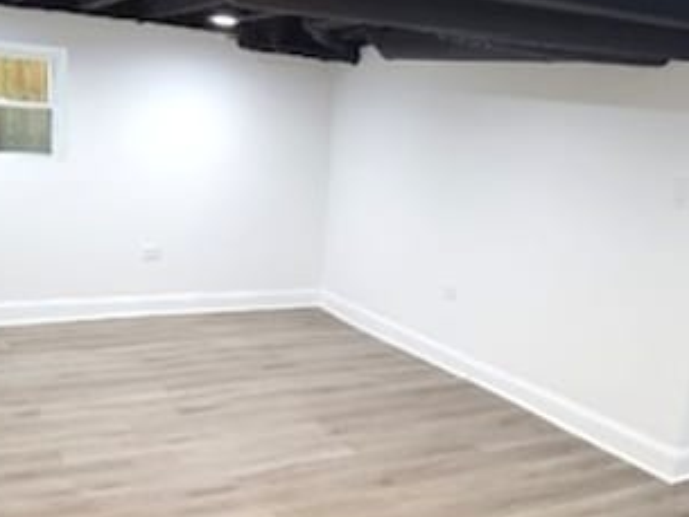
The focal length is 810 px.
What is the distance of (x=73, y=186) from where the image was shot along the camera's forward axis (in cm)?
604

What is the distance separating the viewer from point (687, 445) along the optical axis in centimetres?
399

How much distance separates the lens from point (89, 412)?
4325mm

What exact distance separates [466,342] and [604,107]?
1.76 meters

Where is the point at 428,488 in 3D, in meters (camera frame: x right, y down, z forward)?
(0.39, 1.07, 3.68)

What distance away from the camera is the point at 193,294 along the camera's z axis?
21.7 ft

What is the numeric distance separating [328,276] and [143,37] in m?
2.44

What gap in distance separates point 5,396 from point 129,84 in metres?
2.65

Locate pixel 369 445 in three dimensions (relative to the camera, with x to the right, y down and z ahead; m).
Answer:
(0.13, 0.98, 4.14)

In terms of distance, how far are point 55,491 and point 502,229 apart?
121 inches

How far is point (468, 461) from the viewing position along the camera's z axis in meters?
4.02

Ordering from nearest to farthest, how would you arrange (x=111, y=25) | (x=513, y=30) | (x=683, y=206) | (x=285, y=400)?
(x=513, y=30) → (x=683, y=206) → (x=285, y=400) → (x=111, y=25)

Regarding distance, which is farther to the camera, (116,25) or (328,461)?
(116,25)

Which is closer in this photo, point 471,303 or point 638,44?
point 638,44

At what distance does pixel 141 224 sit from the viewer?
6.32 m

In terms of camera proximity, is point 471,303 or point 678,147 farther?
point 471,303

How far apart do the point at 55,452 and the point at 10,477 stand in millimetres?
306

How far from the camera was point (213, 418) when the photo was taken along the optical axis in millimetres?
4366

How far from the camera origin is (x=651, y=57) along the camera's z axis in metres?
3.75

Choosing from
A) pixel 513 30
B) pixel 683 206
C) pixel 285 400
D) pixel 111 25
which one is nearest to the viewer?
pixel 513 30

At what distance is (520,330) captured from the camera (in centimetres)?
495

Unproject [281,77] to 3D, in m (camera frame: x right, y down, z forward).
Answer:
(-0.51, -1.44, 6.67)

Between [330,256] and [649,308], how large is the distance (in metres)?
3.35
